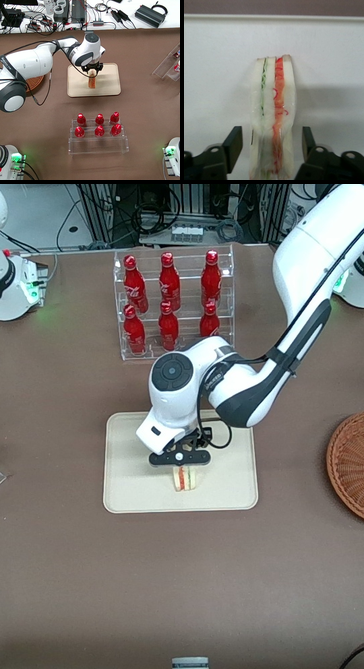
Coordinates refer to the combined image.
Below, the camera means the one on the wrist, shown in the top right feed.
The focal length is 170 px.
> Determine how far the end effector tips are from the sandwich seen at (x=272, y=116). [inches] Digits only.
0.9
